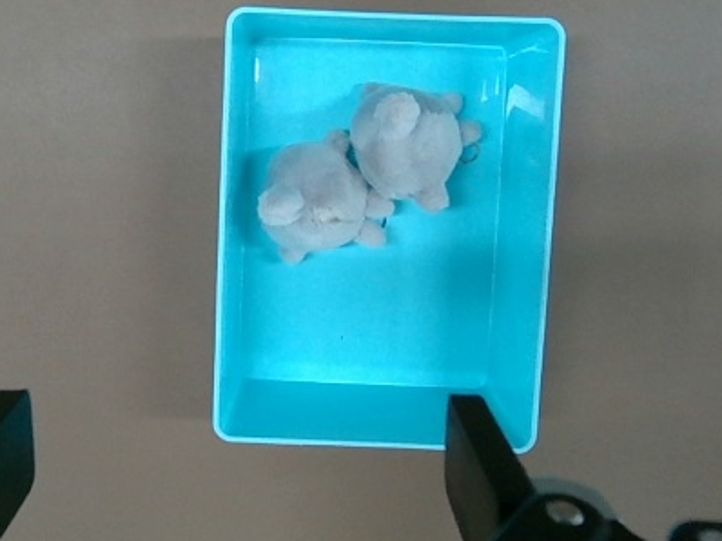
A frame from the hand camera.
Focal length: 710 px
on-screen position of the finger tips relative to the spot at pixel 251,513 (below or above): Above.
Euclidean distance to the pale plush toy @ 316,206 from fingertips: 37.8 centimetres.
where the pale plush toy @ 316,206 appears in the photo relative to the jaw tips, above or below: Above.
